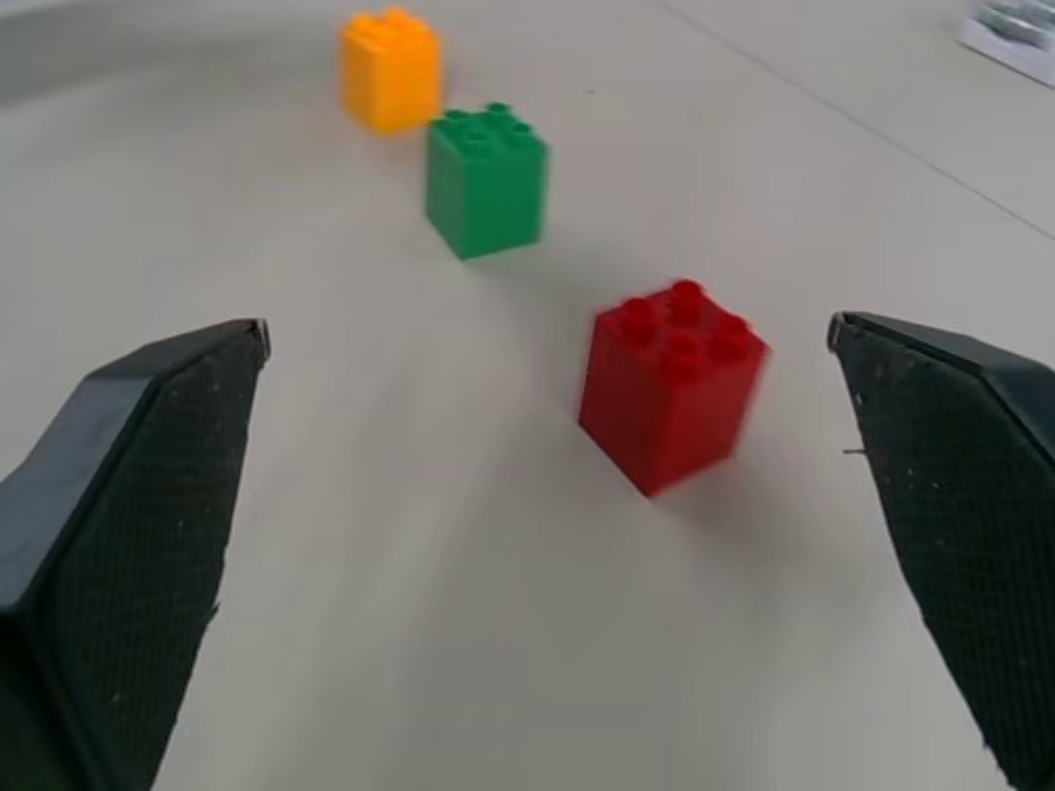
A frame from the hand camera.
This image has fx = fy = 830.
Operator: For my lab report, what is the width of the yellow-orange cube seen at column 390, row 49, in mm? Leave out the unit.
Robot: 40
